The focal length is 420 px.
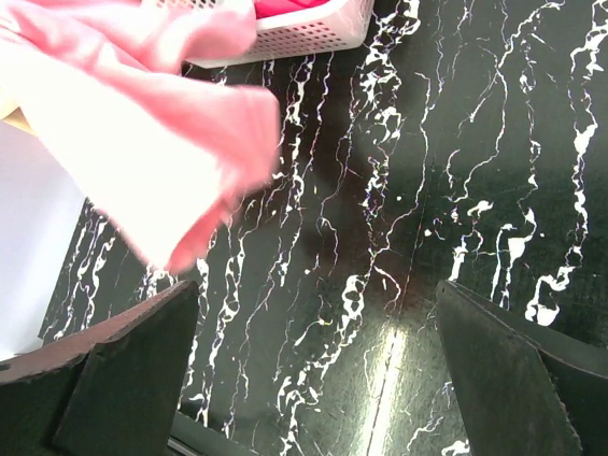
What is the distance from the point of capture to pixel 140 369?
104mm

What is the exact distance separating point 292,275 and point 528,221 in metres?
0.244

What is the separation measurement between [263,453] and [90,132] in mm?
350

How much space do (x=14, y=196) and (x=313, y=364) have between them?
0.564 metres

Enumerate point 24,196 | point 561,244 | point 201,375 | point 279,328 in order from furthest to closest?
point 24,196 > point 201,375 > point 279,328 > point 561,244

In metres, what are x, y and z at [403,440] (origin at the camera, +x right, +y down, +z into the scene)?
(0.087, 0.187, 0.362)

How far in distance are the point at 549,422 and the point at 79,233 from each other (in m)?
0.766

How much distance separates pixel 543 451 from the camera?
77 millimetres

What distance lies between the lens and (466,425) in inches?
4.69

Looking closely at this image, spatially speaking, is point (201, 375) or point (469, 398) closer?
point (469, 398)

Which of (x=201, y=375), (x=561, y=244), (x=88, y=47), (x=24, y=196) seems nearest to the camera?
(x=88, y=47)

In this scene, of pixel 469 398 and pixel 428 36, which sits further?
pixel 428 36

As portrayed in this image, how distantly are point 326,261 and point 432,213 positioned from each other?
121mm

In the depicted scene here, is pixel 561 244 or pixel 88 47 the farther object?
pixel 561 244

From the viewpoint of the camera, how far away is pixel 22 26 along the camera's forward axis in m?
0.248

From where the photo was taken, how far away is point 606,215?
1.081ft

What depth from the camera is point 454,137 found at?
0.417m

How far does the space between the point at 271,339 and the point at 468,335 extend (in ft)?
1.202

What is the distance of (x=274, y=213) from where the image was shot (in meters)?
0.508

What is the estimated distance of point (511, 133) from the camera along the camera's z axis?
38.8cm

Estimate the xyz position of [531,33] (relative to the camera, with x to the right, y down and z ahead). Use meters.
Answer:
(0.223, -0.191, 0.406)

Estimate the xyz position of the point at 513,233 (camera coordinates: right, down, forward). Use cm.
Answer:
(18.5, 0.5, 36.3)

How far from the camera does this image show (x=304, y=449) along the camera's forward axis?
0.407 meters
